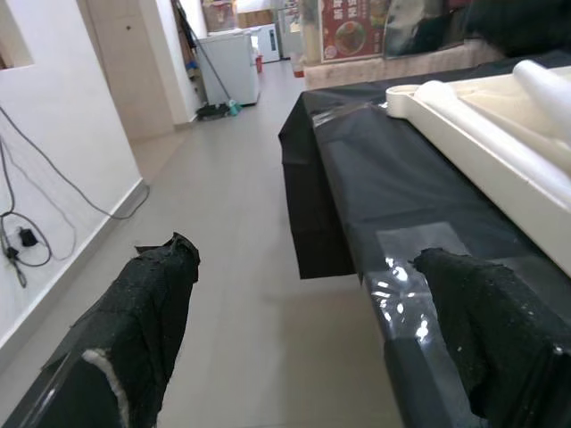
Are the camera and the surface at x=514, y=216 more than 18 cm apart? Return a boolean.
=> True
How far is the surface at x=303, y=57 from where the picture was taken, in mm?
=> 1098 mm.
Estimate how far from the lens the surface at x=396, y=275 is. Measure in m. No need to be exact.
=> 0.23 m.
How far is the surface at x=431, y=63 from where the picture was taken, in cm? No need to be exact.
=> 102 cm.
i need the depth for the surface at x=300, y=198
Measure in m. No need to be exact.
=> 0.85 m.
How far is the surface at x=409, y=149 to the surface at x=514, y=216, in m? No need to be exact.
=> 0.16 m.
